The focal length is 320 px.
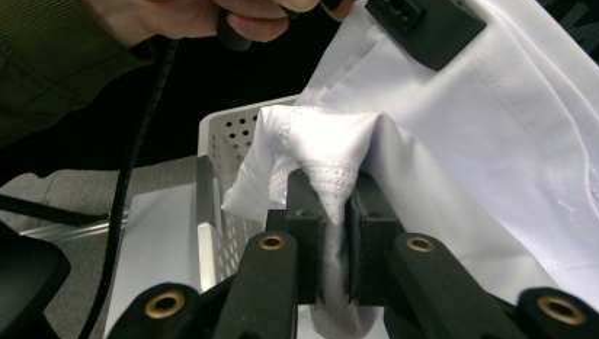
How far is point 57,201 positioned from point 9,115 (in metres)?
1.347

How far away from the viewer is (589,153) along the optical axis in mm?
91

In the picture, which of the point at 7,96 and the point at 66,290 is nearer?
the point at 7,96

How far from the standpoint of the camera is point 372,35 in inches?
5.15

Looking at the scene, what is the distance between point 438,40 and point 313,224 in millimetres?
86

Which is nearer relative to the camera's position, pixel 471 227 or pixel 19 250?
pixel 471 227

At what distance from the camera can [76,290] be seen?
1.053m

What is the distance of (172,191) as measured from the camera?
378mm

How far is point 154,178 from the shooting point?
121.1 cm

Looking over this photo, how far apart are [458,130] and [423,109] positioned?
0.014 m

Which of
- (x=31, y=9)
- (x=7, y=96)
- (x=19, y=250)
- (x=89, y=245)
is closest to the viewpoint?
(x=31, y=9)

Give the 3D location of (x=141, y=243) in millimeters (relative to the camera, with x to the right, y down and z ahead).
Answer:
(-166, 78, 330)

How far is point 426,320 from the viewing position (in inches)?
1.97

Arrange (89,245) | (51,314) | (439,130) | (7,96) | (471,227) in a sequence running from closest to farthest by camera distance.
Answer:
(471,227)
(439,130)
(7,96)
(51,314)
(89,245)

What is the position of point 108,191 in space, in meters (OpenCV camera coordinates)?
(-0.801, 0.091, 1.310)

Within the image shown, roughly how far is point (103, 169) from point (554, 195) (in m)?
1.374

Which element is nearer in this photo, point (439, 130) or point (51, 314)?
point (439, 130)

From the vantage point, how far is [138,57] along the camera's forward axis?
0.225 metres

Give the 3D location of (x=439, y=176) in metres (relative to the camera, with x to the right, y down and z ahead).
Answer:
(0.039, 0.002, 0.089)

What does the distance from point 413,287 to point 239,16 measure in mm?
181

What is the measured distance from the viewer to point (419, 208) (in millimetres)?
89

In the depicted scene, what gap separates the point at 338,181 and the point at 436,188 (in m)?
0.028

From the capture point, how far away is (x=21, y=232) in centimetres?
121.8
